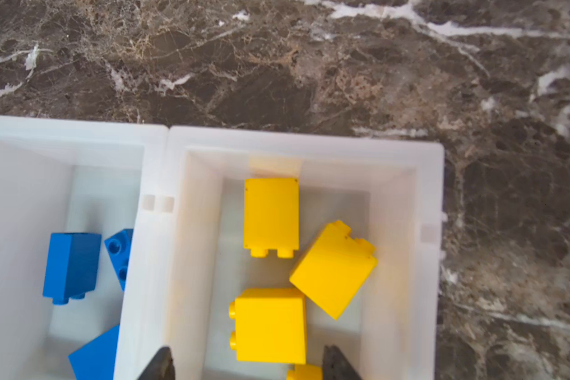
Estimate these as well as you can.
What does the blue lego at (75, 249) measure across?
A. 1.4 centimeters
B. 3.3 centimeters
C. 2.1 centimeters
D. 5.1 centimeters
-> B. 3.3 centimeters
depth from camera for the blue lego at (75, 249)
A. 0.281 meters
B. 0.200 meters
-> B. 0.200 meters
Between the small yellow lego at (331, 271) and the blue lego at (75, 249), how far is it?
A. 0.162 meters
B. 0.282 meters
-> A. 0.162 meters
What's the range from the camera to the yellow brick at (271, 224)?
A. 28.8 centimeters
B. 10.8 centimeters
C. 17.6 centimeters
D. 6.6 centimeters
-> C. 17.6 centimeters
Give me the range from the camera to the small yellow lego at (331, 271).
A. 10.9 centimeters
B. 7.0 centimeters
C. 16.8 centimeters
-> C. 16.8 centimeters
